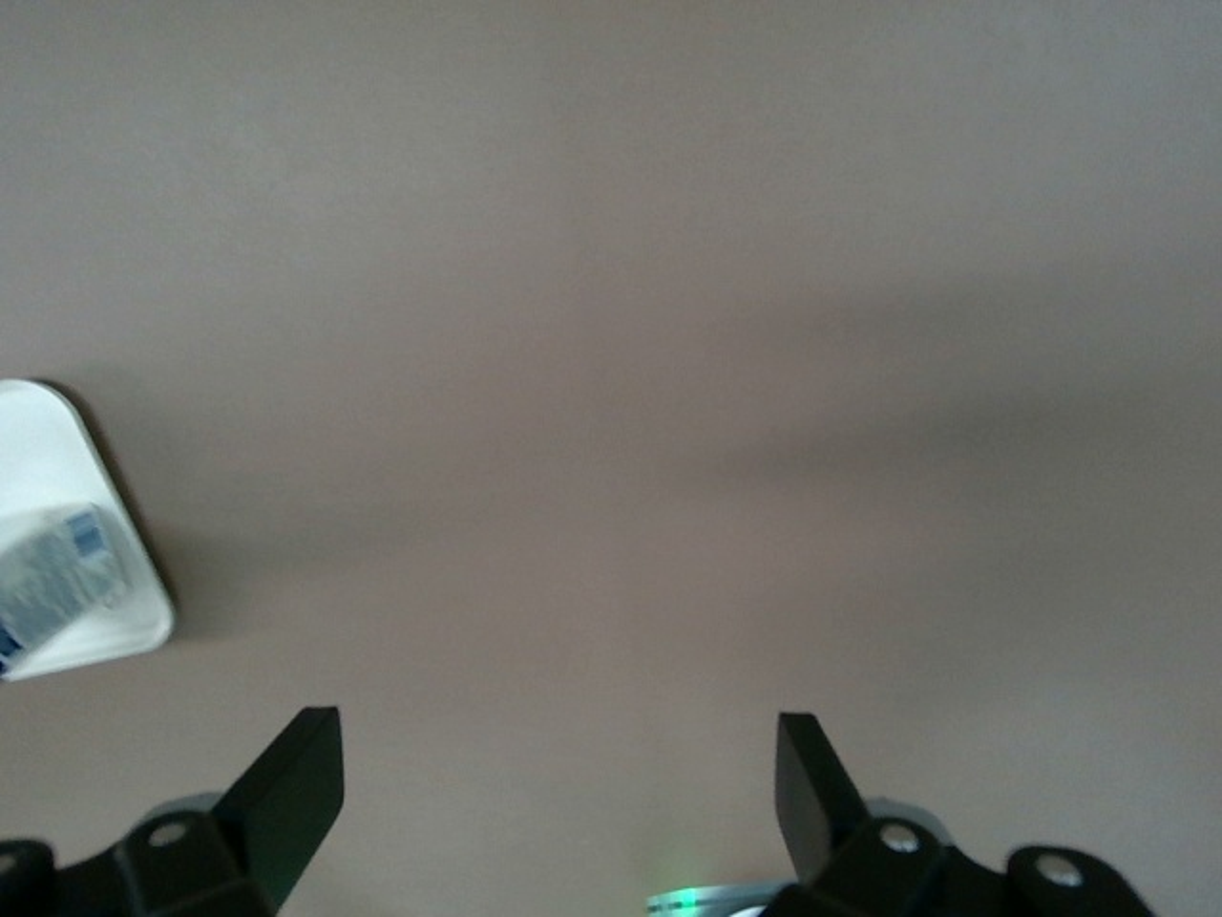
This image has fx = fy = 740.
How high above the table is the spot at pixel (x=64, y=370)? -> 0.0 centimetres
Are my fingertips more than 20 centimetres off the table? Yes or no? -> yes
